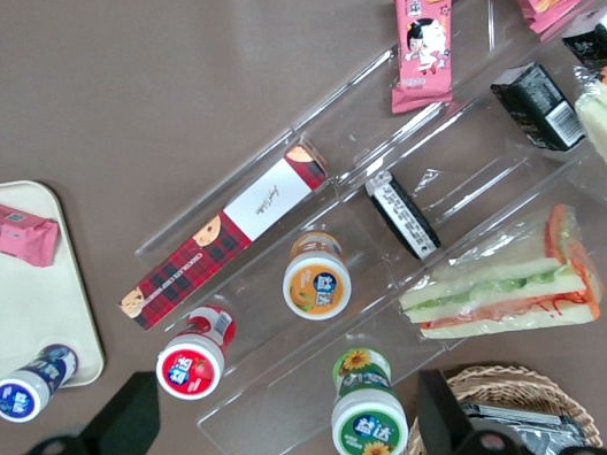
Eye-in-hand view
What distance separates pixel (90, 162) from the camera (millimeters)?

516mm

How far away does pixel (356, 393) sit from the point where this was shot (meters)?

0.325m

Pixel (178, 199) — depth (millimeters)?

520mm

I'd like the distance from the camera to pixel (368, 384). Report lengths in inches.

13.1in

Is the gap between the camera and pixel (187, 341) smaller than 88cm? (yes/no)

Yes

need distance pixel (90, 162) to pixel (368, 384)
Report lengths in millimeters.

397mm

